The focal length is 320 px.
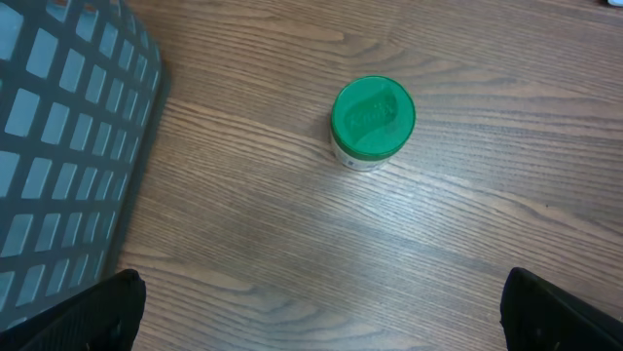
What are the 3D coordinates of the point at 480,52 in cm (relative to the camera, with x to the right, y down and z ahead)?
(17.8, -13.2, 33.2)

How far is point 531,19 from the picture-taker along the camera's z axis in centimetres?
33.3

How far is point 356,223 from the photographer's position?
0.32m

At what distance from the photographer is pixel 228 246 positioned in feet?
1.07

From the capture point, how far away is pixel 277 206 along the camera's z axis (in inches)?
12.86

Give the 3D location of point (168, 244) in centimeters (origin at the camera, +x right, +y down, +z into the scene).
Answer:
(-15.1, 7.1, 33.0)

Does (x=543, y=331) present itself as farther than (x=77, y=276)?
No

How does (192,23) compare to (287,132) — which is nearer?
(287,132)

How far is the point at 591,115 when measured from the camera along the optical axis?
1.036ft

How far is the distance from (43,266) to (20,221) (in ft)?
0.14

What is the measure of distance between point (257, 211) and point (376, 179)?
126 mm

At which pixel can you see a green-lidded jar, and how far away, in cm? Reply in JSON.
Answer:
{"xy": [372, 121], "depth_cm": 24.4}

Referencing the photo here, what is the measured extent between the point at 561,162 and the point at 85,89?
16.51 inches

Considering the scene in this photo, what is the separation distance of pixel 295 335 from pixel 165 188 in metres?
0.20

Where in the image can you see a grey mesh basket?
(58, 146)

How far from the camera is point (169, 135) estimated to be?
0.34 m

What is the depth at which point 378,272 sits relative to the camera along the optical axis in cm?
31.2

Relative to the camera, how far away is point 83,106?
0.717 ft

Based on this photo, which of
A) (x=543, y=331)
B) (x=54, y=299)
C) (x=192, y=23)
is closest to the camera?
(x=543, y=331)
